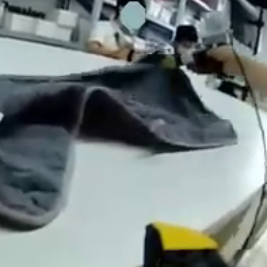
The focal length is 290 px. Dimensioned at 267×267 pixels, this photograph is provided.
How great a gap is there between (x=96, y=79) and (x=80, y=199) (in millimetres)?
277

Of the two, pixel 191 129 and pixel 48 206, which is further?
pixel 191 129

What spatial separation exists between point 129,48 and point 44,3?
5.414 feet

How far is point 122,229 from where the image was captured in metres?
0.214

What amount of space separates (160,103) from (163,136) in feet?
0.422

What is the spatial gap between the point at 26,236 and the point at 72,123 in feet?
0.599

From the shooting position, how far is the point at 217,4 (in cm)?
496.7

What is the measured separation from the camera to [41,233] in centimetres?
17.4

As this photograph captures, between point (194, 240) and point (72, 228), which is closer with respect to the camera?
point (194, 240)

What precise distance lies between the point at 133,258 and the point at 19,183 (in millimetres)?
97

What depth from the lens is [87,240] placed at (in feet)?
0.617

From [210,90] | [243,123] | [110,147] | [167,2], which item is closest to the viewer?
[110,147]

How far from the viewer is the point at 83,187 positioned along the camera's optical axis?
249 mm

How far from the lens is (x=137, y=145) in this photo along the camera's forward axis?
1.318ft

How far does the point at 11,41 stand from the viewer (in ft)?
3.562

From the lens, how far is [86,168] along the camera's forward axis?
0.283 meters

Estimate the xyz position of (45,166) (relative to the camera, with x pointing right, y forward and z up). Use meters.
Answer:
(-0.073, 0.231, -0.028)

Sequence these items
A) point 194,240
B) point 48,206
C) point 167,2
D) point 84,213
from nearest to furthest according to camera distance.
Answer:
point 194,240 < point 48,206 < point 84,213 < point 167,2

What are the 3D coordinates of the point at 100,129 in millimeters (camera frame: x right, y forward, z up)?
(-44, 379, 6)

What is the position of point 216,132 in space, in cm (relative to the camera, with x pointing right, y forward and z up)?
(17.9, 58.7, -0.2)

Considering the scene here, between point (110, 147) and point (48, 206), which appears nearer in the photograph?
point (48, 206)

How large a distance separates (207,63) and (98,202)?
0.488m

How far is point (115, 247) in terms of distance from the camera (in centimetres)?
19.3
